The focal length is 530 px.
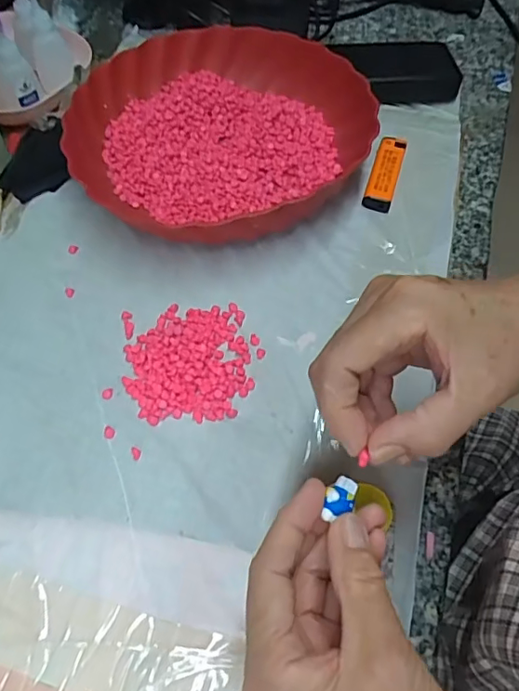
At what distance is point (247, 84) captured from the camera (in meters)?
0.507

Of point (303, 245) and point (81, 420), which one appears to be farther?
point (303, 245)

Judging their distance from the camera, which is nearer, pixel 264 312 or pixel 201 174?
pixel 264 312

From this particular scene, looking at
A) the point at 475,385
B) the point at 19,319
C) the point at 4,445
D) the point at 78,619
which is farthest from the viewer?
the point at 19,319

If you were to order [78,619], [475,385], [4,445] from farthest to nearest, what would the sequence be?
[4,445], [78,619], [475,385]

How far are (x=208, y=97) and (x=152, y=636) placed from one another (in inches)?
17.49

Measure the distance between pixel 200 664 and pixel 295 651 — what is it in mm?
103

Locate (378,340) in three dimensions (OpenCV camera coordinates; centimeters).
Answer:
(4.9, -0.2, 21.8)

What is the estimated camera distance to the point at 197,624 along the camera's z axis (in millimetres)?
277

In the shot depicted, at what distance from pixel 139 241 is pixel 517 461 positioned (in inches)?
13.69

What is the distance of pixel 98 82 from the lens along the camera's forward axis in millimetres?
458

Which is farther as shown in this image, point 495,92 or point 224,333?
point 495,92

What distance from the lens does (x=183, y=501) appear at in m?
0.310

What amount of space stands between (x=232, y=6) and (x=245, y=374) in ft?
1.352

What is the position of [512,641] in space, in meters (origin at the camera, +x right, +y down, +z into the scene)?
(0.107, 0.125, 0.222)

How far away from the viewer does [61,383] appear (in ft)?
1.159

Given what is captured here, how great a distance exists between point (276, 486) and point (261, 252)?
0.606 ft

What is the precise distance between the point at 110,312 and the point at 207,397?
0.104m

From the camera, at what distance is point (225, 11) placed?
542mm

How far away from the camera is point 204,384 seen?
34.6 centimetres

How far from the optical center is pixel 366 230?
42.1 centimetres

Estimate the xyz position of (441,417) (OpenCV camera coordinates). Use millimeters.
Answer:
(76, 30, 218)

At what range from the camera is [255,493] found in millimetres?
312
